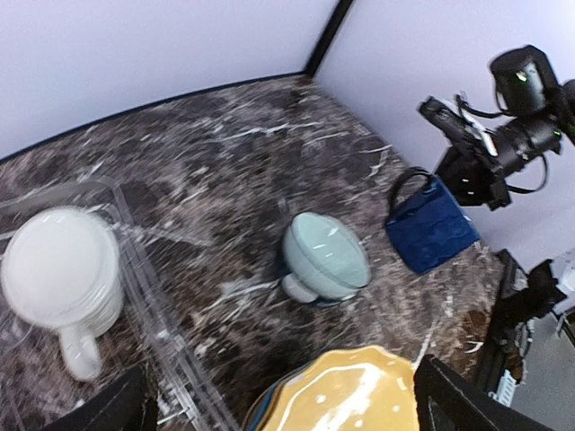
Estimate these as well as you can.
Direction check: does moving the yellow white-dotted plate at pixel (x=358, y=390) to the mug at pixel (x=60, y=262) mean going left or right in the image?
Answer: Left
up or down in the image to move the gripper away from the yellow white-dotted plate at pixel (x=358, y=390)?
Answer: Up
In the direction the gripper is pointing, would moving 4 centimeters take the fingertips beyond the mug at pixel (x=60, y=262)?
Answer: No
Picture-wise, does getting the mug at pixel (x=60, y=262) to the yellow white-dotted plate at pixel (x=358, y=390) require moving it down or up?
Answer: Down
